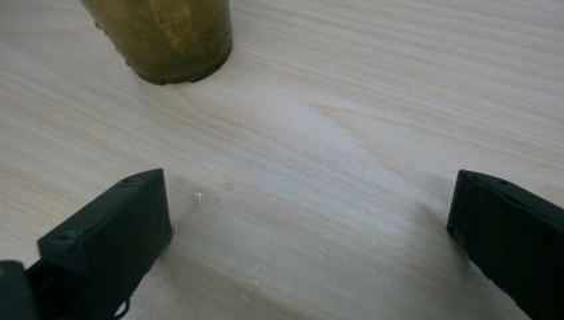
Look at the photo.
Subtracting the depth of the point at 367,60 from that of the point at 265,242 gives -3.6 centimeters.
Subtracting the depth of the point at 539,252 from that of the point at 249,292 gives 2.9 centimeters.
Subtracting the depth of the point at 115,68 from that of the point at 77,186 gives -2.6 centimeters.
